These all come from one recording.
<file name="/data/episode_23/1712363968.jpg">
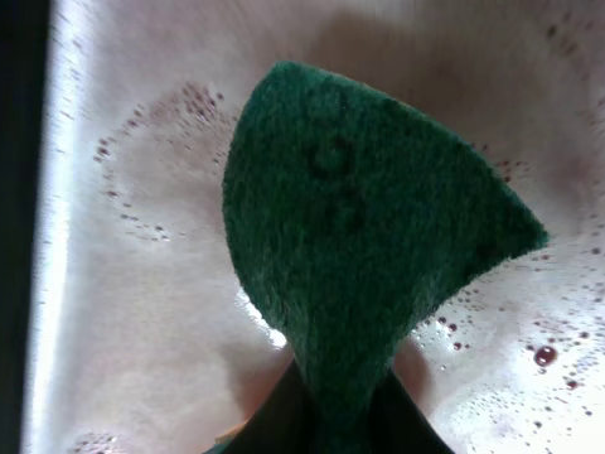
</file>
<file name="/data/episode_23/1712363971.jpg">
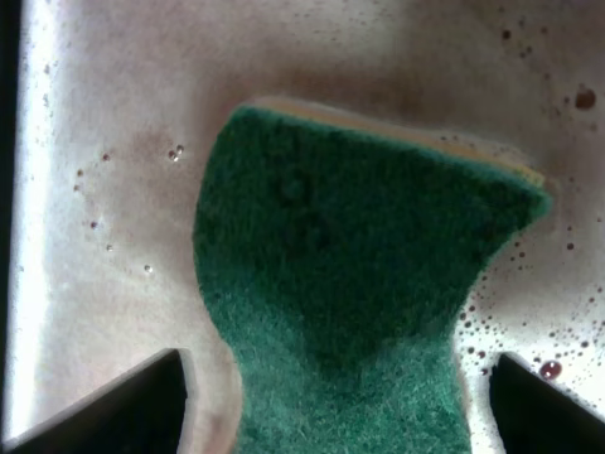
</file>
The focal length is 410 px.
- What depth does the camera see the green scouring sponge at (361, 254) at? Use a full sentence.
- The camera sees the green scouring sponge at (361, 254) at a depth of 8.3 cm.
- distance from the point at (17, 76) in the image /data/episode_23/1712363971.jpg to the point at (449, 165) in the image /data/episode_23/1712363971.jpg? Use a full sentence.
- The 3D distance between the point at (17, 76) in the image /data/episode_23/1712363971.jpg and the point at (449, 165) in the image /data/episode_23/1712363971.jpg comes to 10.6 cm.
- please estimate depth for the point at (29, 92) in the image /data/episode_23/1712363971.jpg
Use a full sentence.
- The point at (29, 92) in the image /data/episode_23/1712363971.jpg sits 10.8 cm from the camera.
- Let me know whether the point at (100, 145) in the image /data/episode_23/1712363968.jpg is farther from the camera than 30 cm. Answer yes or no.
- no
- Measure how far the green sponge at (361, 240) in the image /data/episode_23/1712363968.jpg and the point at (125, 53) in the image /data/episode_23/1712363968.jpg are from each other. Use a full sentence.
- From the green sponge at (361, 240) in the image /data/episode_23/1712363968.jpg to the point at (125, 53) in the image /data/episode_23/1712363968.jpg it is 7.8 cm.
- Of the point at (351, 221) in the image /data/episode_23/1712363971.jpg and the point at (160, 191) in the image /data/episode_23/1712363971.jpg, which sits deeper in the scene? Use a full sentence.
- Comparing the point at (351, 221) in the image /data/episode_23/1712363971.jpg with the point at (160, 191) in the image /data/episode_23/1712363971.jpg, the object at greater depth is the point at (160, 191) in the image /data/episode_23/1712363971.jpg.
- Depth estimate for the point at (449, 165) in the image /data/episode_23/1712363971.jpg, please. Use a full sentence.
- The z-distance from the camera to the point at (449, 165) in the image /data/episode_23/1712363971.jpg is 7.8 cm.
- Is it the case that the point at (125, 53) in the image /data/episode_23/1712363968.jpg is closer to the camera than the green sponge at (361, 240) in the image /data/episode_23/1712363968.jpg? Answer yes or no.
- no
